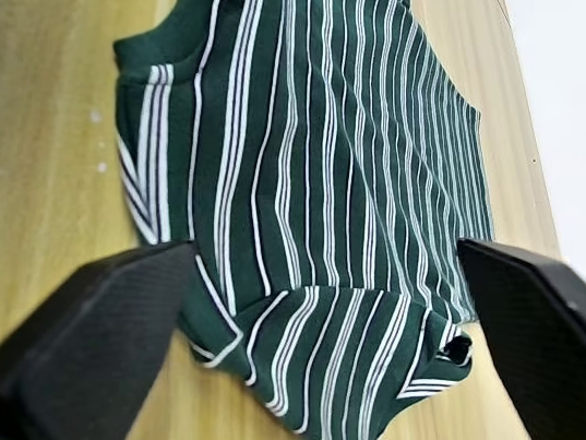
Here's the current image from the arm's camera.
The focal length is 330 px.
Does pixel 203,320 appear deeper in the image than pixel 335,368? (yes/no)
Answer: no
